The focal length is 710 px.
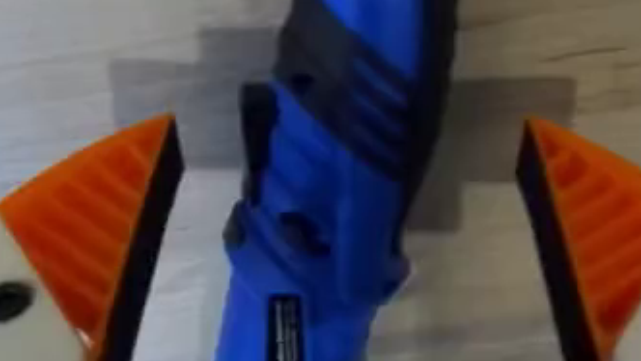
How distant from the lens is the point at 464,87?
0.216 meters

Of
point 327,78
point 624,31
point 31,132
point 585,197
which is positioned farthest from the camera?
point 31,132

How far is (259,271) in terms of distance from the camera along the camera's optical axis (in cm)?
21.0

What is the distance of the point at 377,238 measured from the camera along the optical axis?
0.199 meters

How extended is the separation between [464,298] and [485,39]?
0.098 metres

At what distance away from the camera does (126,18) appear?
0.685 ft

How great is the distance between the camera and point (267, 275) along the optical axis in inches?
8.20

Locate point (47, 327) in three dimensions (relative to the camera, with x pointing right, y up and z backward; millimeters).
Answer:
(-43, -23, -116)

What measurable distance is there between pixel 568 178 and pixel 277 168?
0.077m

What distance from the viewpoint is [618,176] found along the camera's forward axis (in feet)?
0.509

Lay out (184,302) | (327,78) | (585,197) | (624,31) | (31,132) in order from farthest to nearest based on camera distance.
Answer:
1. (184,302)
2. (31,132)
3. (624,31)
4. (327,78)
5. (585,197)

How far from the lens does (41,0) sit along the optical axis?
20.7 cm

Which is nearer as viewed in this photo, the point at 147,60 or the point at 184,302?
the point at 147,60

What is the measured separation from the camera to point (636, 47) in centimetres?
20.6

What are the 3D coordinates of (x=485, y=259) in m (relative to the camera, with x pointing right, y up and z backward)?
(0.058, -0.027, -0.248)

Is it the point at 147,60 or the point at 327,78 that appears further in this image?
the point at 147,60

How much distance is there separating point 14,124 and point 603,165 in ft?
0.583

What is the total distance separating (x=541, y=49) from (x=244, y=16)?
0.090 metres

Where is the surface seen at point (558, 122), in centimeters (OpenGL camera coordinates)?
(7.5, 1.8, -22.0)

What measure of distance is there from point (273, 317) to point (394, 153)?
0.067m

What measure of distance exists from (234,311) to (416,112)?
94 mm

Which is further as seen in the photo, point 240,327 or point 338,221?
point 240,327

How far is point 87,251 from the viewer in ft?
0.444
